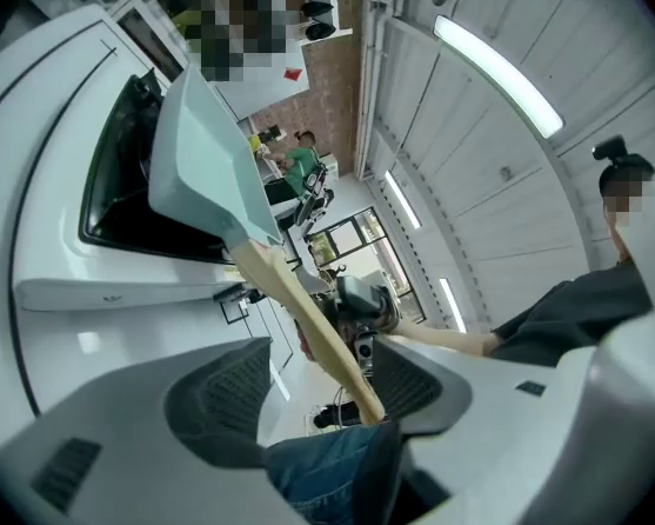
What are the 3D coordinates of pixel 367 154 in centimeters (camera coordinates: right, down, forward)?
(92.0, -242.9, 357.6)

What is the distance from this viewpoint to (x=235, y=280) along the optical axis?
185mm

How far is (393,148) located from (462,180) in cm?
137.4

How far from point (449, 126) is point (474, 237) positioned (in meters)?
1.46

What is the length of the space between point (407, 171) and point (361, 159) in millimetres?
1353

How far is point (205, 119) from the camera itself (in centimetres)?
15.8

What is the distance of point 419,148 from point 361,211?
7.084ft

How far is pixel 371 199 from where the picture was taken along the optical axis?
420.5 centimetres

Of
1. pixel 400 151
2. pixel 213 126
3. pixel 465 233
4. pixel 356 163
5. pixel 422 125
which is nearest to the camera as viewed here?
pixel 213 126

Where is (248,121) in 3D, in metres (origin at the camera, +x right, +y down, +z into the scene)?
(-0.981, -1.760, 1.734)

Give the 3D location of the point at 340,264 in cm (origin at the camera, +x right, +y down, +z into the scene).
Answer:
(33.4, 4.7, 455.7)

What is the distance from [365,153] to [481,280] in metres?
3.15

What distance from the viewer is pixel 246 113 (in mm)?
1384

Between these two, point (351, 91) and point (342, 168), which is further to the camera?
point (342, 168)

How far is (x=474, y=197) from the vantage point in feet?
5.70

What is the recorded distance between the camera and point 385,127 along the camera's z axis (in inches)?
104.37

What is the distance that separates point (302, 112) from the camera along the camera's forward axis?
7.160 ft

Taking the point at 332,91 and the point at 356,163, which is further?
the point at 356,163

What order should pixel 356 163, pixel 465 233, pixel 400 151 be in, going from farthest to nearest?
1. pixel 356 163
2. pixel 400 151
3. pixel 465 233

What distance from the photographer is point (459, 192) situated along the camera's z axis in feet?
6.38

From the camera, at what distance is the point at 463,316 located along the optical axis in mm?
2807

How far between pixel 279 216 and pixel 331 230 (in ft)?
4.47
